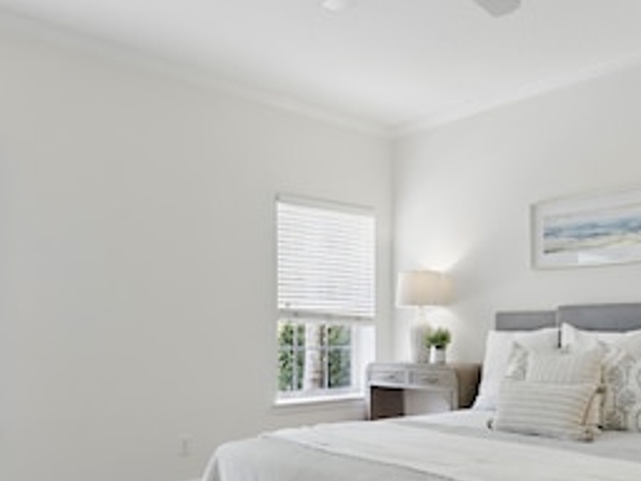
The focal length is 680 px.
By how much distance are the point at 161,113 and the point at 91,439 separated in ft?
6.44

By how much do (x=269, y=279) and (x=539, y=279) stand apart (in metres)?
1.84

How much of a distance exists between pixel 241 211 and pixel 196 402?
128 cm

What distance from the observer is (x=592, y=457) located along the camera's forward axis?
7.68ft

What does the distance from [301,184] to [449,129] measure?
45.9 inches

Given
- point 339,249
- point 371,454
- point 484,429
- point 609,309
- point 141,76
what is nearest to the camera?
point 371,454

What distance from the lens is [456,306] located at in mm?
4945

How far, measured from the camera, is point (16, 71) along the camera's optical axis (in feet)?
13.6

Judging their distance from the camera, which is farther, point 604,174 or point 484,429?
point 604,174

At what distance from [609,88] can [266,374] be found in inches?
114

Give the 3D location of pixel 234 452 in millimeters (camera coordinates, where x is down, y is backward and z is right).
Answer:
(930, -3013, -357)

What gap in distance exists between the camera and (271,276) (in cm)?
488

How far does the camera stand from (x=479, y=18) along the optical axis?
3657 millimetres

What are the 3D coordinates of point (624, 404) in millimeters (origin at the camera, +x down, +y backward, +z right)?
(786, -3024, 1467)

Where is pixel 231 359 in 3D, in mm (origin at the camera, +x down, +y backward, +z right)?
(805, -4654, -549)

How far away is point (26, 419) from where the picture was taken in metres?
3.91

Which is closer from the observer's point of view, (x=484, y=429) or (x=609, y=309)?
(x=484, y=429)

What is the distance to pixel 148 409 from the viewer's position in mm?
4307

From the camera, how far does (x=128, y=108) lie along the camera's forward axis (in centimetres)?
444

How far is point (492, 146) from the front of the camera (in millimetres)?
4814

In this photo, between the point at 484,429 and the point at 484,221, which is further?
the point at 484,221

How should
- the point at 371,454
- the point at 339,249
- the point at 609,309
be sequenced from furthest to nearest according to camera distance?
the point at 339,249 → the point at 609,309 → the point at 371,454

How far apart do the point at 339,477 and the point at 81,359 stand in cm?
218
